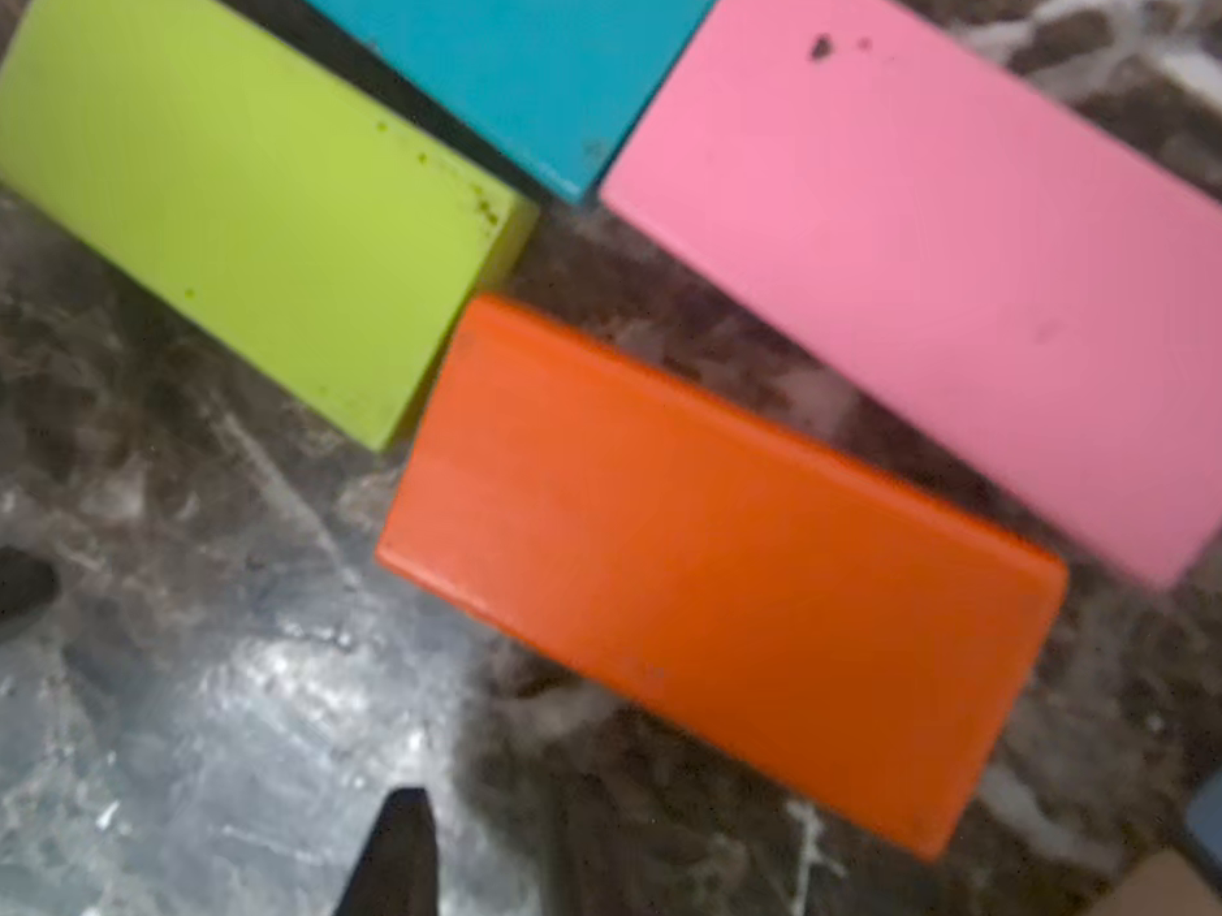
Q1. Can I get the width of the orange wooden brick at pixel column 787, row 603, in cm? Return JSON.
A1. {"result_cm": 2.9}

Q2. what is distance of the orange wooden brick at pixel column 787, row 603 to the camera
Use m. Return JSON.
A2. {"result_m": 0.083}

